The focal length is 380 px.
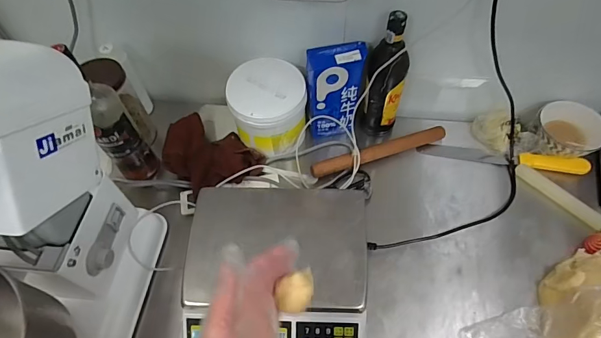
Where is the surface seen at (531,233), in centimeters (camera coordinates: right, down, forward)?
(44.3, 12.2, 72.3)

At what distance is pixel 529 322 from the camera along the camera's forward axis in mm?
616

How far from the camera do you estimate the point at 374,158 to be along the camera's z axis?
2.612ft

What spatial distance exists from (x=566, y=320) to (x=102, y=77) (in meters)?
0.915

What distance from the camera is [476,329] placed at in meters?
0.619

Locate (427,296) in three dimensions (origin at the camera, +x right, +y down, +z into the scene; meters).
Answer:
(0.220, 0.220, 0.660)

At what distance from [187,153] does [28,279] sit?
13.72 inches

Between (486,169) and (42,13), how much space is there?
96.4cm

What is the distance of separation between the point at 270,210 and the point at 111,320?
1.019ft

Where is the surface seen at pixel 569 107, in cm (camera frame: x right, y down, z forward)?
(58.1, -13.3, 81.3)

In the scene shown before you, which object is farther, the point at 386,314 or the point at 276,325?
the point at 386,314

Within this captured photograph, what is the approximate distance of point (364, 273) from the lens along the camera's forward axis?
0.566 metres

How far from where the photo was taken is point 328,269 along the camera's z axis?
22.31 inches

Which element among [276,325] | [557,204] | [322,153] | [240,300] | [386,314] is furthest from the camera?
[322,153]

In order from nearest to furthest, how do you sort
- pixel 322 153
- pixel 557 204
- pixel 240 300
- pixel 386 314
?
pixel 240 300
pixel 386 314
pixel 557 204
pixel 322 153

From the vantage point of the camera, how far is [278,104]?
2.454 ft

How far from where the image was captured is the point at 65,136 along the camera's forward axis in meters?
0.517

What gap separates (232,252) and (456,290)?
0.472 m

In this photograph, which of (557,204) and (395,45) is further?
(557,204)

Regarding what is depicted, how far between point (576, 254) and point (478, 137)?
29.5 centimetres

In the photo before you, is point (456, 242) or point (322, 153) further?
point (322, 153)

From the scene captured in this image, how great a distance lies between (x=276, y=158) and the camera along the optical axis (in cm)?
82.6

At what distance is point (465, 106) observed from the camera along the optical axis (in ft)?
3.005
